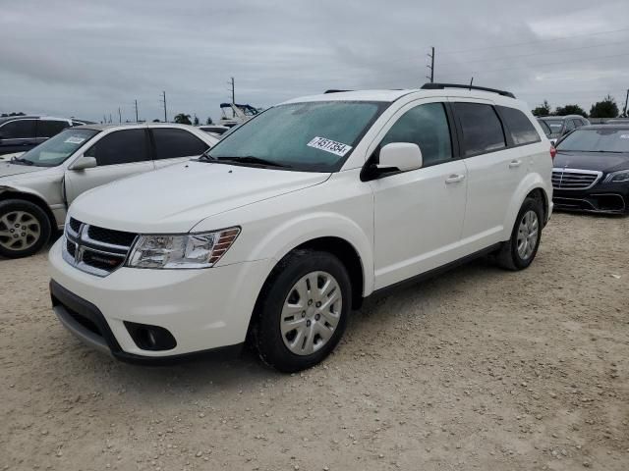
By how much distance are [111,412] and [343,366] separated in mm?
1409

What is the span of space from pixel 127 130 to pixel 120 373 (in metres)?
4.38

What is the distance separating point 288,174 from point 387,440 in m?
1.67

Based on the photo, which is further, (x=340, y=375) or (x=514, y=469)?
(x=340, y=375)

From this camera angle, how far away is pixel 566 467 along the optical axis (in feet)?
8.02

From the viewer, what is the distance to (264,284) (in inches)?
117

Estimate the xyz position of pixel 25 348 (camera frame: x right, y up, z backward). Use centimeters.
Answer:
(-203, -79, -364)

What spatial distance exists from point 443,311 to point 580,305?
1.18 metres

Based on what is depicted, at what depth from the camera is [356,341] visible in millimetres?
3744

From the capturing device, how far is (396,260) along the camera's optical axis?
3732 mm

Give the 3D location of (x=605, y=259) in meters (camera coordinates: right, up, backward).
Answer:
(3.24, -0.27, -5.79)

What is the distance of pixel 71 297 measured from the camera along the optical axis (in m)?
2.98

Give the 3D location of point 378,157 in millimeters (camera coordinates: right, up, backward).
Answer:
(437, 531, -3537)

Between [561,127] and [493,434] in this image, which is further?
[561,127]

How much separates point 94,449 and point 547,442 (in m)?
2.26

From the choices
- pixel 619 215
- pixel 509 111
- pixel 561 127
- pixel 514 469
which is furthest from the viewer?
pixel 561 127

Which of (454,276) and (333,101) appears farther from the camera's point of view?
(454,276)

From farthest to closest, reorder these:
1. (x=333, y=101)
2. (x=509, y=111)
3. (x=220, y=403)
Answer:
(x=509, y=111), (x=333, y=101), (x=220, y=403)

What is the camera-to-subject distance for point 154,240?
2.74 metres

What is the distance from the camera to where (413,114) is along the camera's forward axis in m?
3.92

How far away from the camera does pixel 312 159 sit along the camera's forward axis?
3.50 metres

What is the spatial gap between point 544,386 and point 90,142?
19.0 ft

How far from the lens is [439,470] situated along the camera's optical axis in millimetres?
2432
